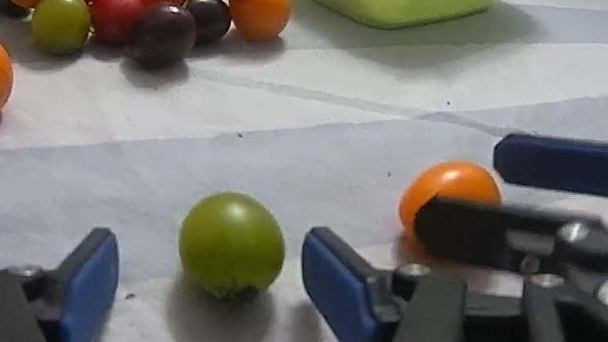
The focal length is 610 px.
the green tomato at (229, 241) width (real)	0.027 meters
